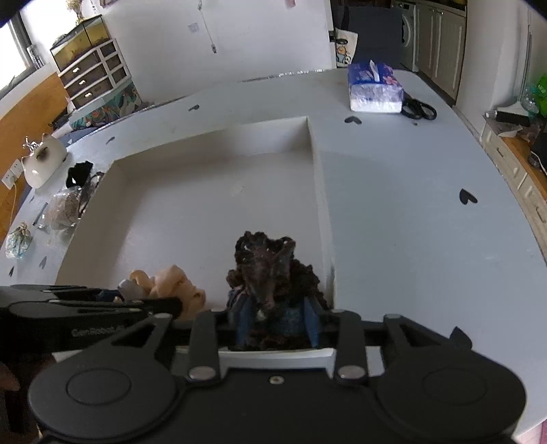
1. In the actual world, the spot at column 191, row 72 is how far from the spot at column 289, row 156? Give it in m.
1.268 m.
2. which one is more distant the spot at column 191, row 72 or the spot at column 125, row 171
The spot at column 191, row 72.
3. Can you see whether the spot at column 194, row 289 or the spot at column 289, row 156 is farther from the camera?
The spot at column 289, row 156.
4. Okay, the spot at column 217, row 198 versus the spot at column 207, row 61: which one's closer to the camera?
The spot at column 217, row 198.
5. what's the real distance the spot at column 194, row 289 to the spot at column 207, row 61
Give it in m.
1.381 m.
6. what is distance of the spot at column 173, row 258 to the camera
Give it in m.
0.269 m.
